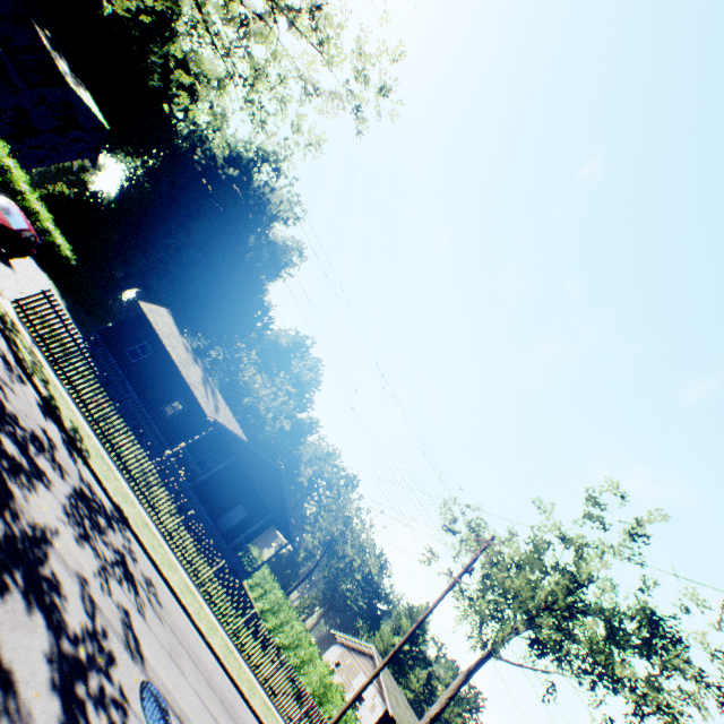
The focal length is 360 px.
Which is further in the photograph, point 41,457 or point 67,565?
point 41,457

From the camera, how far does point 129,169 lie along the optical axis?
205 feet

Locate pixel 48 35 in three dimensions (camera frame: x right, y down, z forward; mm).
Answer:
(-27411, -28498, 31609)

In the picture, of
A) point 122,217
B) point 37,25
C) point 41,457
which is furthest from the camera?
point 122,217

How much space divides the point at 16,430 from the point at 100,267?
170 ft

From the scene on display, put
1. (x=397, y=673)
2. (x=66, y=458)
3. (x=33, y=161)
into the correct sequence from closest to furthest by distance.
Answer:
(x=66, y=458)
(x=33, y=161)
(x=397, y=673)

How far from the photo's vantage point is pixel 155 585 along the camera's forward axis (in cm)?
980

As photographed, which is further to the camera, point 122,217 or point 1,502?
point 122,217

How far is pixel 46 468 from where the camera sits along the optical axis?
7.57 metres

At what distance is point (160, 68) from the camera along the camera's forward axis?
174 ft

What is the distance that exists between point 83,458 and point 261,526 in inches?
908

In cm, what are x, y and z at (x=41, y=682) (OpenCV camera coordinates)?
(-360, 360, 406)

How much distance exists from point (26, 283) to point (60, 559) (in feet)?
60.8

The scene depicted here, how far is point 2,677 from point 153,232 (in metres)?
53.5

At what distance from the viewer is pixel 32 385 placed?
9891 mm

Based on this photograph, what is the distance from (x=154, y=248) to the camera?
176ft

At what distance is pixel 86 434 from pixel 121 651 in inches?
304

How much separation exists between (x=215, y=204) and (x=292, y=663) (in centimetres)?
5376

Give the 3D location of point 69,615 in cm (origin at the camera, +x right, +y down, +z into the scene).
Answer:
(-427, 371, 529)

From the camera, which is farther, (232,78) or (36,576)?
(232,78)

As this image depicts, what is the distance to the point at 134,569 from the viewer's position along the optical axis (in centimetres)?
895

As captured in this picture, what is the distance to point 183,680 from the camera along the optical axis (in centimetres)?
784

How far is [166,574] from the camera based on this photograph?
10969mm
